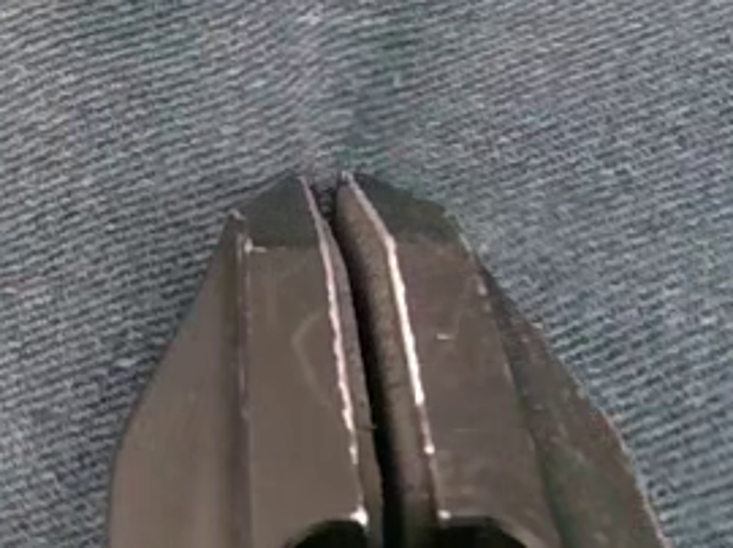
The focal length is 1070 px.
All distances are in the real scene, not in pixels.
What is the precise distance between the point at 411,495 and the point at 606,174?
0.143 ft

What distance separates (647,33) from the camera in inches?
3.88

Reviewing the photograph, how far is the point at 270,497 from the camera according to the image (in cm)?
6.2

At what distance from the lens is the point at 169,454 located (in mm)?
65

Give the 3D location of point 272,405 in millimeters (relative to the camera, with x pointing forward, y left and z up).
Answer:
(67, 6, -8)

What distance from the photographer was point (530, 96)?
0.325 ft

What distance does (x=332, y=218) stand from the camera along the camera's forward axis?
0.09 metres

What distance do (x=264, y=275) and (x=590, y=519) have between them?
0.03 m

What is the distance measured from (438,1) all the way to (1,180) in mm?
44

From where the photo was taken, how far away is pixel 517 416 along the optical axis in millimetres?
70

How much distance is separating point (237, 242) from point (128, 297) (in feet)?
0.07

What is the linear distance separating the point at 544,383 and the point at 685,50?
0.04m

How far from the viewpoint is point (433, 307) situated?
0.07 m

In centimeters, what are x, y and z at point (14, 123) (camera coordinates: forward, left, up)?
(9.6, 3.3, 1.4)

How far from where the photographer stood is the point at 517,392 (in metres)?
0.07

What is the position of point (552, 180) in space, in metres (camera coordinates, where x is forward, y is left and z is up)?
(0.098, -0.016, 0.009)

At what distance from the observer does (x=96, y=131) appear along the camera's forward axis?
97 mm

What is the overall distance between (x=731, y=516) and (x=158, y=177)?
5.6cm
